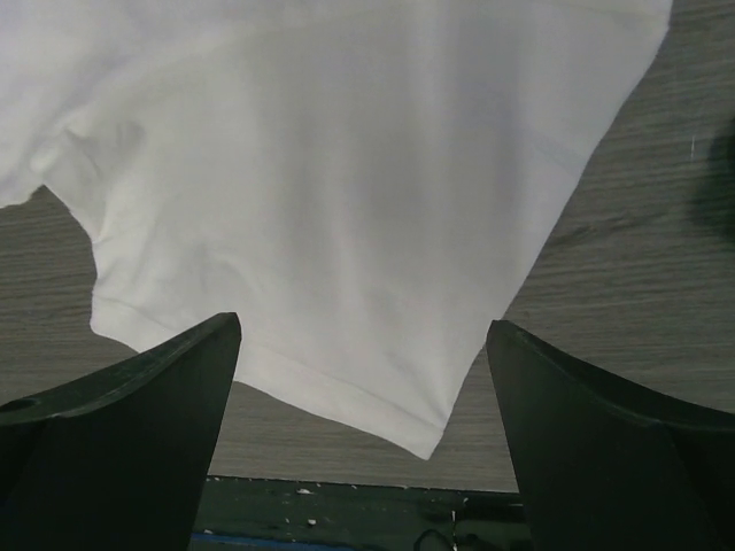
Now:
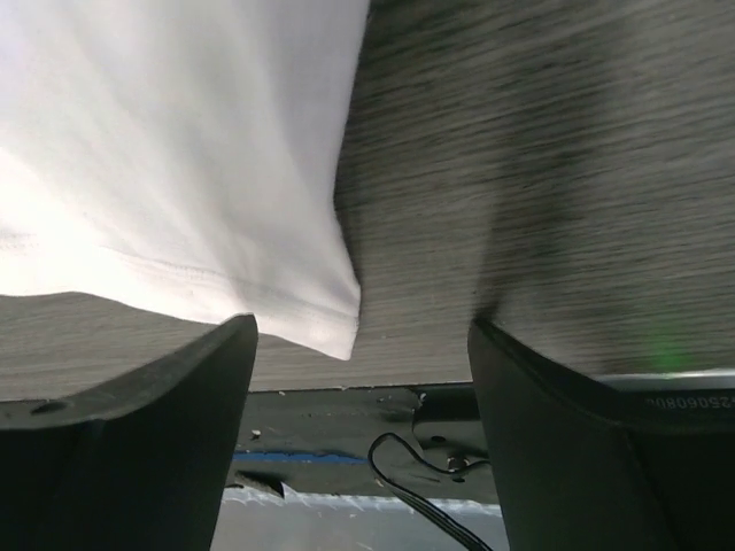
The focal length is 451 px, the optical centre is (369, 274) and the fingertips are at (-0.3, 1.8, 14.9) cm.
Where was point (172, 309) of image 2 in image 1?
[311, 407]
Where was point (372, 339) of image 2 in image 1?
[444, 450]
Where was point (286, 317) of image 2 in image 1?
[394, 423]
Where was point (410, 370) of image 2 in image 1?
[463, 477]
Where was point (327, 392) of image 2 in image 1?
[391, 489]
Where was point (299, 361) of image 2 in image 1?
[381, 461]
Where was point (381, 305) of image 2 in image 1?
[460, 427]
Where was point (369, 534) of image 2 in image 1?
out of view
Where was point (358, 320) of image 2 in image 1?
[443, 433]
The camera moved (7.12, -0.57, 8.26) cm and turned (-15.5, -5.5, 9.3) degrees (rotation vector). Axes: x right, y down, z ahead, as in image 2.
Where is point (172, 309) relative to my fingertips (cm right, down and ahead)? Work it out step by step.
Match in image 1: (311, 407)
Lens distortion: small
With the camera's turn undone = (311, 407) rotated by (15.5, 5.5, -9.3) degrees = (368, 285)
Shift in x = 368 - 172 = 196 px
Pixels from centre = 368 - 369 = -1 px
Depth = (focal length × move right - pixels from centre × move ahead) / shift = (451 × 7.12 - (-1) × 8.26) / 196 = (3211.12 - (-8.26)) / 196 = 3219.38 / 196 = 16.4 cm
Right of the camera = (x - centre x) × depth / focal length = (172 - 369) × 16.4 / 451 = -7.2 cm
Down from the camera = (y - centre y) × depth / focal length = (309 - 274) × 16.4 / 451 = 1.3 cm
Offset = (right, down, depth) - fingertips = (-7.2, 1.3, 16.4) - (-0.3, 1.8, 14.9) = (-6.9, -0.5, 1.5) cm
Is that point where the fingertips would close? no
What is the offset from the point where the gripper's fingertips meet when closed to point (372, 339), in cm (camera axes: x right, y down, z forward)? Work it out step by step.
Match in image 1: (444, 450)
Lens distortion: small
With the camera's turn undone = (444, 450) rotated by (15.5, 5.5, -9.3) degrees = (500, 306)
Shift in x = 500 - 372 = 128 px
Pixels from centre = 500 - 369 = 131 px
Depth = (focal length × move right - pixels from centre × move ahead) / shift = (451 × 7.12 - 131 × 8.26) / 128 = (3211.12 - 1082.06) / 128 = 2129.06 / 128 = 16.6 cm
Right of the camera = (x - centre x) × depth / focal length = (372 - 369) × 16.6 / 451 = 0.1 cm
Down from the camera = (y - centre y) × depth / focal length = (339 - 274) × 16.6 / 451 = 2.4 cm
Offset = (right, down, depth) - fingertips = (0.1, 2.4, 16.6) - (-0.3, 1.8, 14.9) = (0.4, 0.6, 1.7) cm
Is that point where the fingertips would close? maybe
